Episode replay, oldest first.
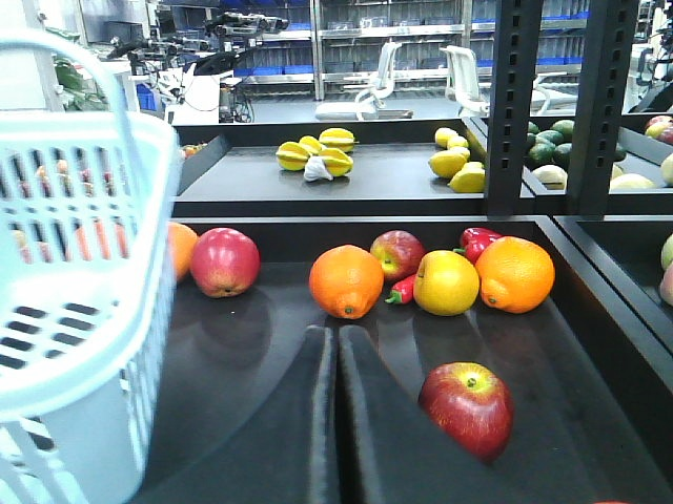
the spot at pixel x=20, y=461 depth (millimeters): 272
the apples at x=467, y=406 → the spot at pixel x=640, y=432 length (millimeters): 180
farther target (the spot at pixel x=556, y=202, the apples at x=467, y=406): spot at pixel x=556, y=202
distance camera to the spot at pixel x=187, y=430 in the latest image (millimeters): 494
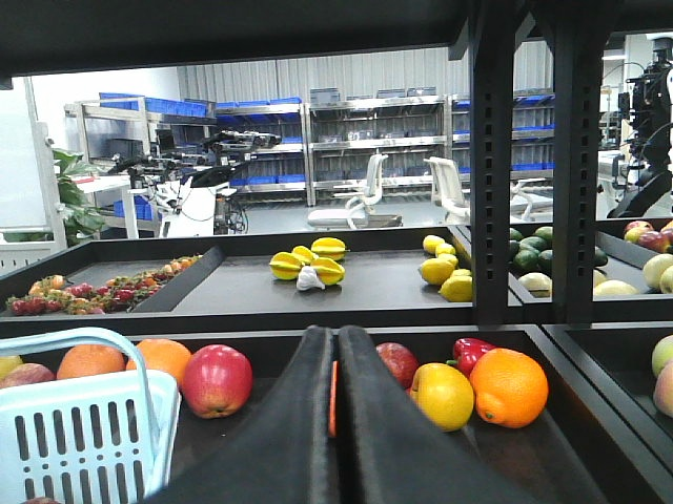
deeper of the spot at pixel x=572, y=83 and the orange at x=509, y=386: spot at pixel x=572, y=83
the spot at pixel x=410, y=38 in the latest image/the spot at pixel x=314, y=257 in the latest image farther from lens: spot at pixel x=314, y=257 in the latest image
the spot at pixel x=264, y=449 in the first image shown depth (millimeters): 69
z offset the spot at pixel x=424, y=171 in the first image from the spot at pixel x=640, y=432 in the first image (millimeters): 811
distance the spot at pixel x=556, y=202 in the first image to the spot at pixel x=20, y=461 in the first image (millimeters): 821
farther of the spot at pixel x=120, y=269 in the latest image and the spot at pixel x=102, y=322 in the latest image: spot at pixel x=120, y=269 in the latest image
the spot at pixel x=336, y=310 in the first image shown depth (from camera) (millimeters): 650
